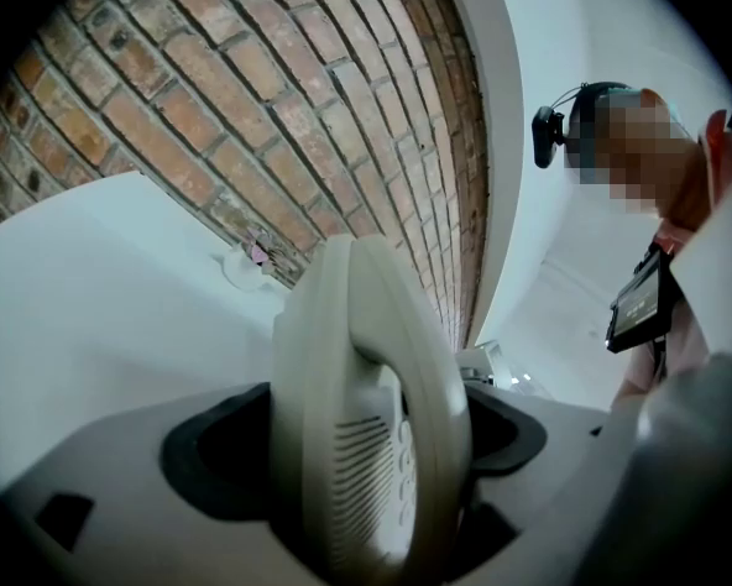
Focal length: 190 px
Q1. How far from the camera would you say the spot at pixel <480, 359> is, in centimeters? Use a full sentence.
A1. The spot at pixel <480, 359> appears at a camera distance of 17.7 centimeters.

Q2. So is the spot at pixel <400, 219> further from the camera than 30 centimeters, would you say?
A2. Yep.

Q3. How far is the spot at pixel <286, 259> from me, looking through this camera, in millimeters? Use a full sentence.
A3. The distance between the lens and the spot at pixel <286, 259> is 226 millimeters.

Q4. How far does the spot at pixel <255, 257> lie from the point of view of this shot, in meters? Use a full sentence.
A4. The estimated depth of the spot at pixel <255, 257> from the camera is 0.177 meters.

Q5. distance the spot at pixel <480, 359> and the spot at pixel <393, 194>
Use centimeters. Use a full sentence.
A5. A straight line from the spot at pixel <480, 359> to the spot at pixel <393, 194> would be 36.3 centimeters long.

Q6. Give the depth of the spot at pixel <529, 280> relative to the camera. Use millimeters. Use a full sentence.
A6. The camera is separated from the spot at pixel <529, 280> by 1871 millimeters.

